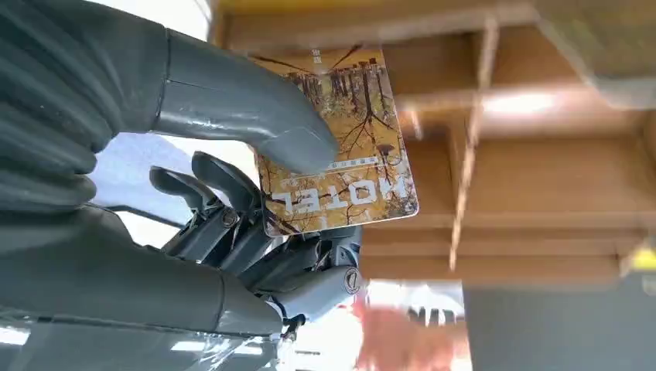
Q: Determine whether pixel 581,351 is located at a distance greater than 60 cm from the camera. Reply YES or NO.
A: NO
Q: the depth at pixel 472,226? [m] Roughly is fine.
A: It's 0.20 m away.
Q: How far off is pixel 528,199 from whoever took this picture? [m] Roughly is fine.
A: I'd estimate 0.18 m.
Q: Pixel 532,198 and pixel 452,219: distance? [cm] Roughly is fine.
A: Around 4 cm, point to point.
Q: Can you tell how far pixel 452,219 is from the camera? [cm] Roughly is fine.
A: Close to 19 cm.
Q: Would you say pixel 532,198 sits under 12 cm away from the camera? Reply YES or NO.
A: NO
